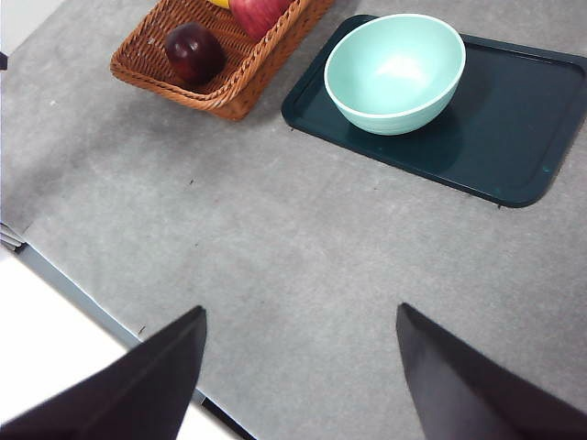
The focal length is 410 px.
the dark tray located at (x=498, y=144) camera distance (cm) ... 36
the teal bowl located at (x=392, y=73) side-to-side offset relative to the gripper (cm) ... right by 9
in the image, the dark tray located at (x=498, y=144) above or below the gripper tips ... above
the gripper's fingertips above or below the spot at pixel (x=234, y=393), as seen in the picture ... above
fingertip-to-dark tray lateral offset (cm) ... right by 17
